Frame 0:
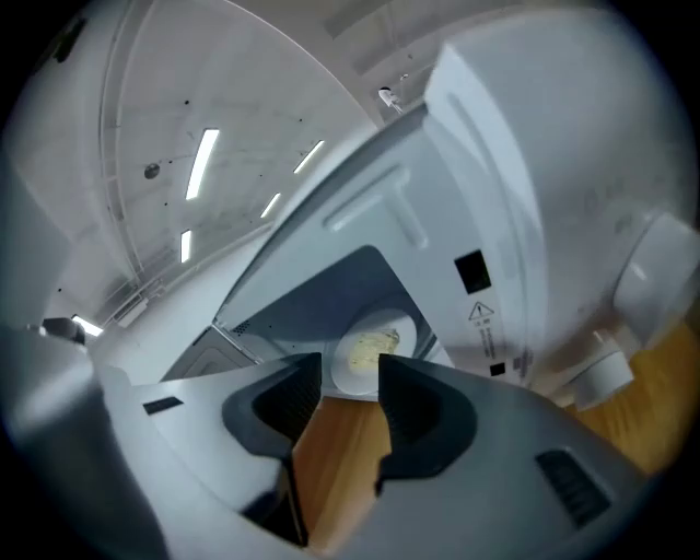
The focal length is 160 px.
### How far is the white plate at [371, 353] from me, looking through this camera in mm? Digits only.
241

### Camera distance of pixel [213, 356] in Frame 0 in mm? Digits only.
196

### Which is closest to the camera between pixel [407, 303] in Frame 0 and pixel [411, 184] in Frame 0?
pixel [411, 184] in Frame 0

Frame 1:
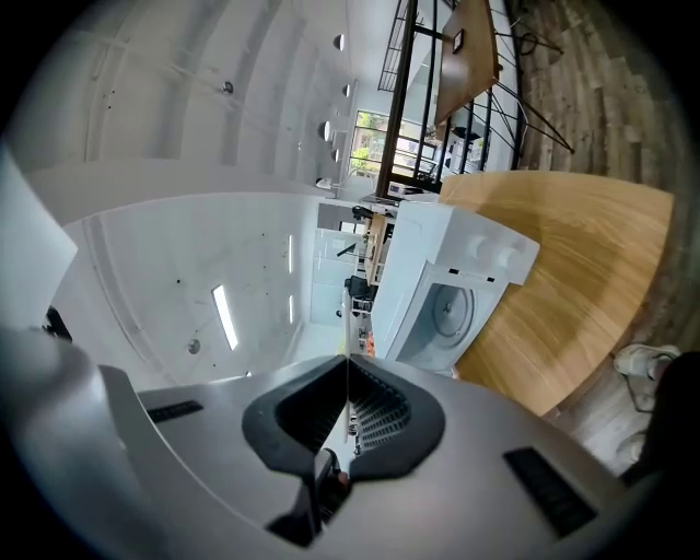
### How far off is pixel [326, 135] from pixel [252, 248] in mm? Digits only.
3322

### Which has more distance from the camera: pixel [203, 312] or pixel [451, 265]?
pixel [203, 312]

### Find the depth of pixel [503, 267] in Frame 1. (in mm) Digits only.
247

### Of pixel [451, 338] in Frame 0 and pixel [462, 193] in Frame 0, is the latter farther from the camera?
no

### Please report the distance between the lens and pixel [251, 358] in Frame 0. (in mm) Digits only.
238

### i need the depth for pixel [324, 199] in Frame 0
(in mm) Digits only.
63

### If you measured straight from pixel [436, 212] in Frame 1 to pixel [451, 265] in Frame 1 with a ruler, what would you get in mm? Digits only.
92

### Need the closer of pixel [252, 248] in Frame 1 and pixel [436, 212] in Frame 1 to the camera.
pixel [436, 212] in Frame 1

